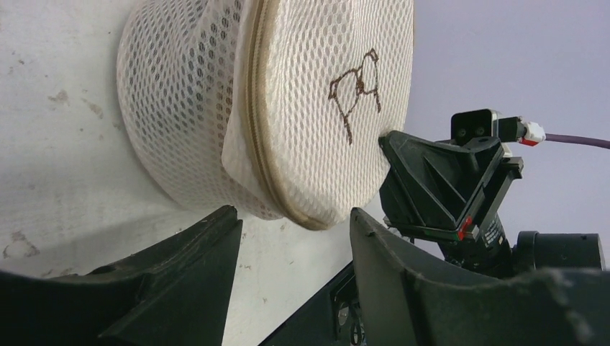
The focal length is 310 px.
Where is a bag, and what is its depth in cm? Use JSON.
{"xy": [265, 82], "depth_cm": 10.3}
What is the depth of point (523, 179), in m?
0.598
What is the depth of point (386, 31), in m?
0.177
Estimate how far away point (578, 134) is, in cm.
54.4
